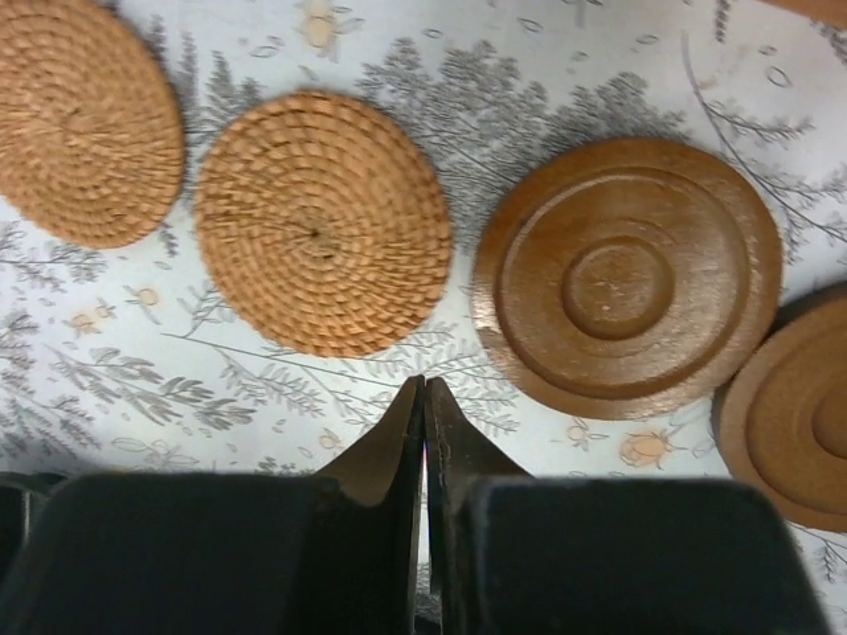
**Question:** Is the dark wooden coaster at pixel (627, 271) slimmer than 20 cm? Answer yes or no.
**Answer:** yes

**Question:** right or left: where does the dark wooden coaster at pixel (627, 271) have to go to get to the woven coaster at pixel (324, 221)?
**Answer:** left

